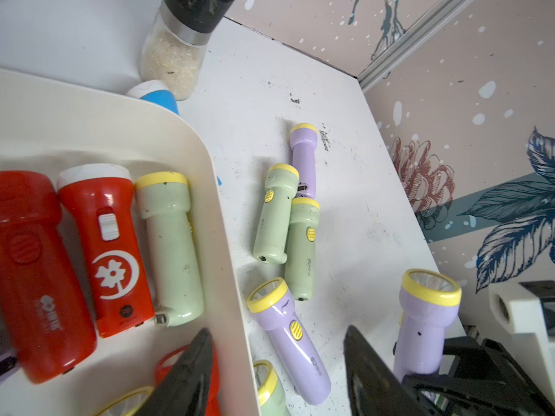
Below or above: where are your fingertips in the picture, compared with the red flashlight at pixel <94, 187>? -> The fingertips appear below the red flashlight at pixel <94, 187> in the picture.
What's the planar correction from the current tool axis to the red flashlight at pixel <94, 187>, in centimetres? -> You'd move 13.1 centimetres left and 2.2 centimetres up.
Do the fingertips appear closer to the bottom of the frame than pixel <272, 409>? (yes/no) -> No.
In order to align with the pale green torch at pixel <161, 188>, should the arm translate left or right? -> Left.
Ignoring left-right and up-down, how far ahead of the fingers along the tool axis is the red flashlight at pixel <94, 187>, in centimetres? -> The red flashlight at pixel <94, 187>: 9.2 centimetres.
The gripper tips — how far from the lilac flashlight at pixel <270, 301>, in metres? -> roughly 0.139 metres
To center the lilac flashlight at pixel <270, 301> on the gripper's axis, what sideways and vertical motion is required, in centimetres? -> It's 0.7 centimetres left and 9.5 centimetres down.
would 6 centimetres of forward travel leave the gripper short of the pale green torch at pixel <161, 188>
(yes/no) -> yes
